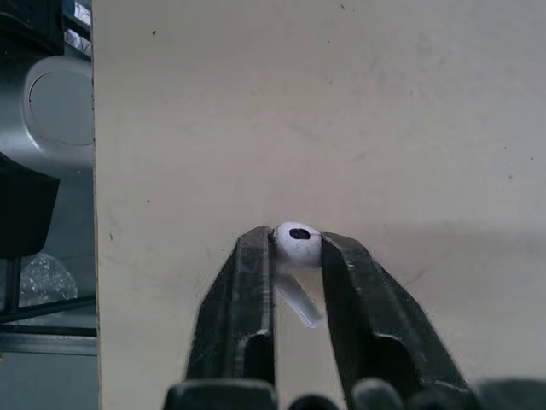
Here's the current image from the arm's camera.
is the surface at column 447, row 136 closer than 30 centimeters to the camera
Yes.
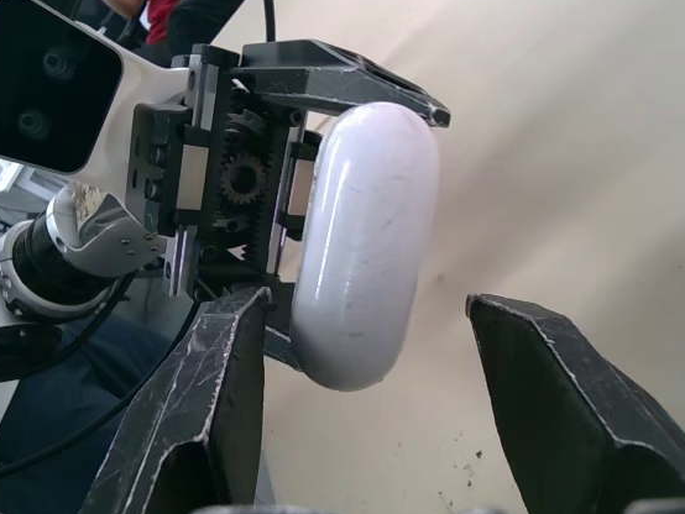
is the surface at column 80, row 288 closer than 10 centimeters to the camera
No.
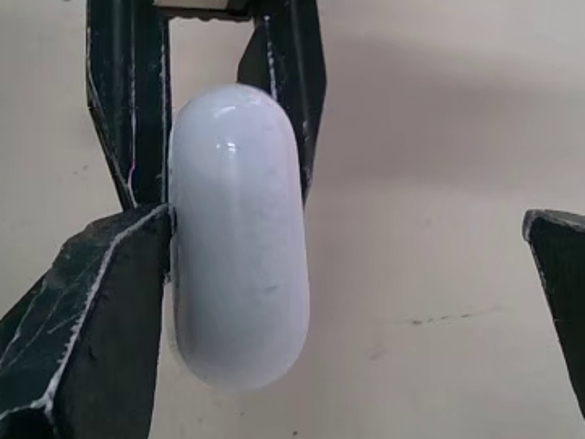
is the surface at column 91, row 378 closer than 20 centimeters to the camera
Yes.
